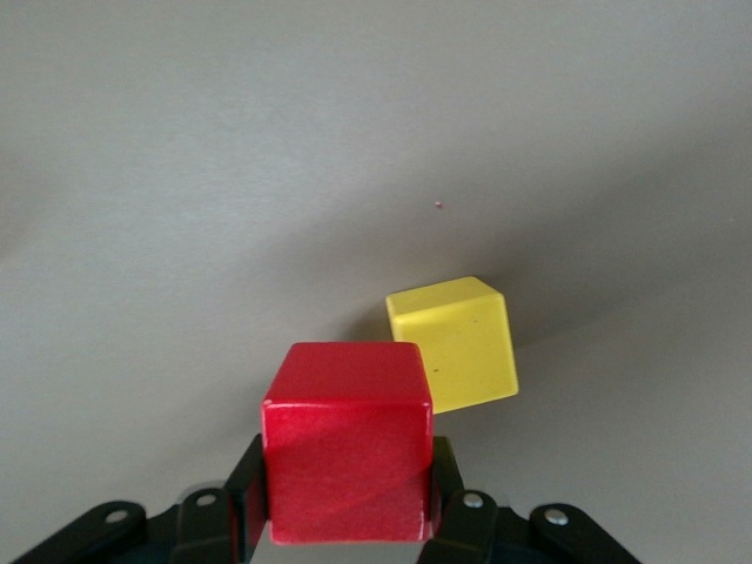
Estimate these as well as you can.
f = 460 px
How wide must the gripper open to fit around the red block in inches?
Answer:
2.0
I want to know how far the red block seen at (343,440) is from the yellow cube seen at (454,344). I need it in inches.
Answer:
3.6
